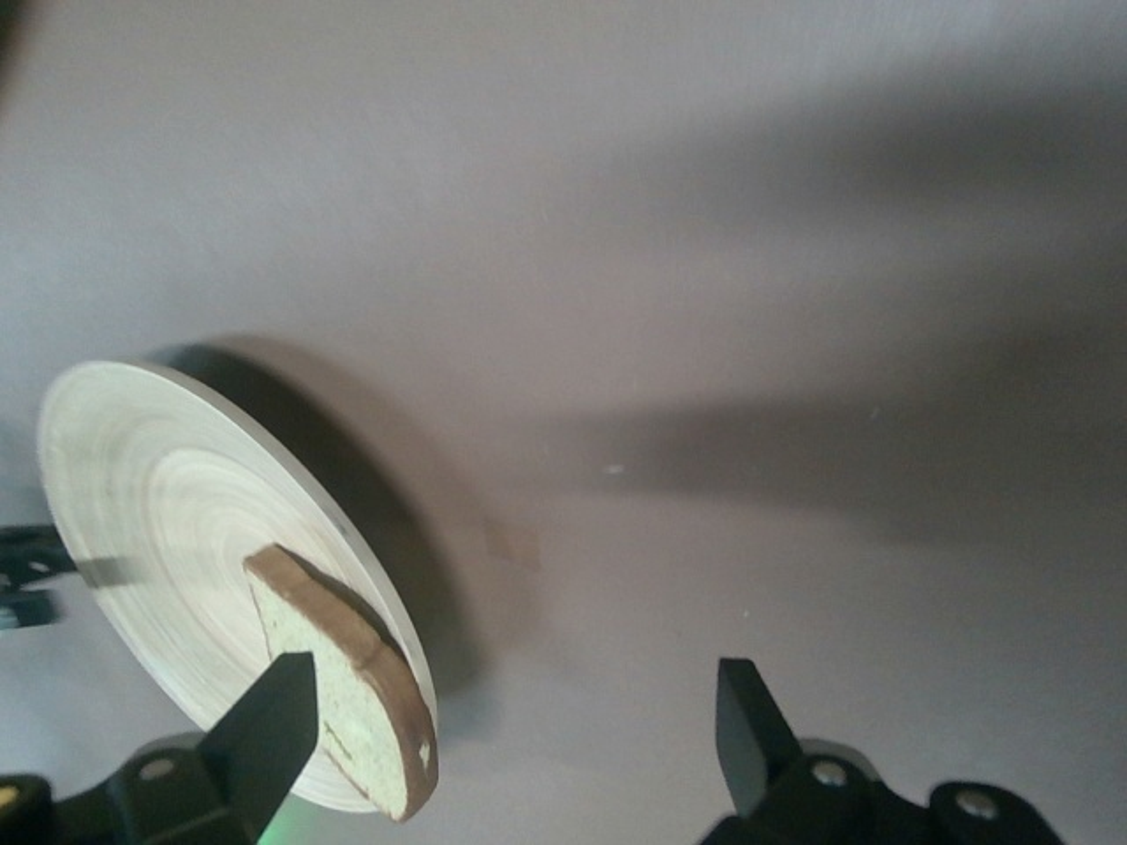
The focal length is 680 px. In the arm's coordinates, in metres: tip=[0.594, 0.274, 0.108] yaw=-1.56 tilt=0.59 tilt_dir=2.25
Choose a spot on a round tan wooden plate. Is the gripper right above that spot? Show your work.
Round tan wooden plate: at (166, 483)
Where the gripper would land: (673, 469)
Error right in the picture: about -0.303 m
Error up in the picture: about -0.082 m
Picture right, in the arm's axes = (cos(yaw), sin(yaw)) = (cos(-1.56), sin(-1.56)) = (0.011, -1.000)
Picture up, in the arm's axes = (-sin(yaw), cos(yaw)) = (1.000, 0.011)
Move = error right * picture right + error up * picture up = -0.303 * (0.011, -1.000) + (-0.082) * (1.000, 0.011) = (-0.085, 0.302) m
Target = tip + move = (0.594, 0.274) + (-0.085, 0.302) = (0.509, 0.576) m
Length of the move = sqrt((-0.085)^2 + 0.302^2) = 0.314 m
Lined up (within 0.02 m)? 0.314 >= 0.02, so no
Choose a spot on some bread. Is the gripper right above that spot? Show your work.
Bread: at (377, 729)
Where the gripper would land: (673, 469)
Error right in the picture: about -0.118 m
Error up in the picture: about -0.145 m
Picture right, in the arm's axes = (cos(yaw), sin(yaw)) = (cos(-1.56), sin(-1.56)) = (0.011, -1.000)
Picture up, in the arm's axes = (-sin(yaw), cos(yaw)) = (1.000, 0.011)
Move = error right * picture right + error up * picture up = -0.118 * (0.011, -1.000) + (-0.145) * (1.000, 0.011) = (-0.146, 0.116) m
Target = tip + move = (0.594, 0.274) + (-0.146, 0.116) = (0.448, 0.390) m
Length of the move = sqrt((-0.146)^2 + 0.116^2) = 0.186 m
Lined up (within 0.02 m)? 0.186 >= 0.02, so no
